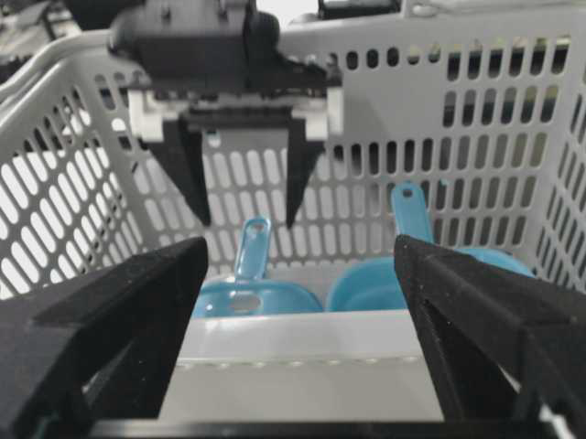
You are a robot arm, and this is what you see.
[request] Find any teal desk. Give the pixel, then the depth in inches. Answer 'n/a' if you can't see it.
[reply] n/a
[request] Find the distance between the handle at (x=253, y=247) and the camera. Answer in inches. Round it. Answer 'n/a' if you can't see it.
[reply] ~19 inches.
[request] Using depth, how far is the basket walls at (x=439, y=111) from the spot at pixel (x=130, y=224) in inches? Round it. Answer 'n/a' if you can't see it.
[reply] ~11 inches.
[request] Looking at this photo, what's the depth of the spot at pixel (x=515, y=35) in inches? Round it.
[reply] ~17 inches.
